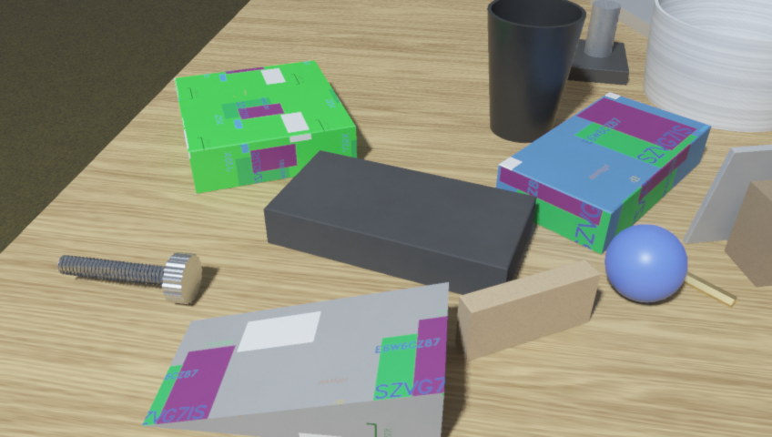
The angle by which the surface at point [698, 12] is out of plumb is 4 deg.
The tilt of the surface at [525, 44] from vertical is 6 deg.
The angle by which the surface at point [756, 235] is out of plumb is 0 deg.
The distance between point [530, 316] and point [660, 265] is 8 cm.
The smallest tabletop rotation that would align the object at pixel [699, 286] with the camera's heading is 42 deg.
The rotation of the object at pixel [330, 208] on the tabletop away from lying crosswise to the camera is 22 deg.
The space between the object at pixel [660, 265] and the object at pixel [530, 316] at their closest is 2 cm.
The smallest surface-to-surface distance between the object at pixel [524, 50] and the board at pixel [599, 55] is 8 cm.
